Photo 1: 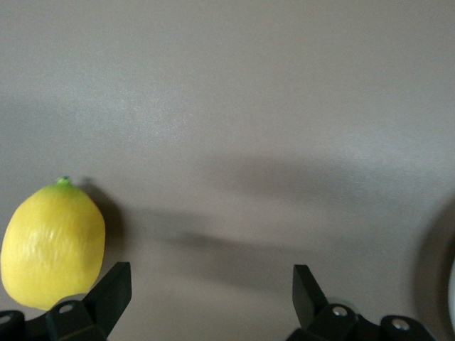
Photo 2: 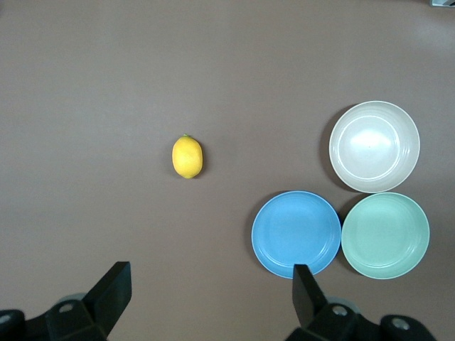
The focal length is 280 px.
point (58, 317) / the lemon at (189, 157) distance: 46.2 cm
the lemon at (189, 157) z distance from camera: 55.4 cm
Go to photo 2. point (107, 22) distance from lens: 58.5 cm
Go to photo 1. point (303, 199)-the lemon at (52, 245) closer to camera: the lemon at (52, 245)
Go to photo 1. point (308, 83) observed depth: 21.6 cm
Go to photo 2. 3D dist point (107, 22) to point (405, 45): 64.4 cm
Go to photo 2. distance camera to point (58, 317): 10.0 cm
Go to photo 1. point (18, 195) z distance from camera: 22.5 cm
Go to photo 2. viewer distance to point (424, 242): 61.0 cm
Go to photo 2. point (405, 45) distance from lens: 59.4 cm
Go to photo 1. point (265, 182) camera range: 22.5 cm
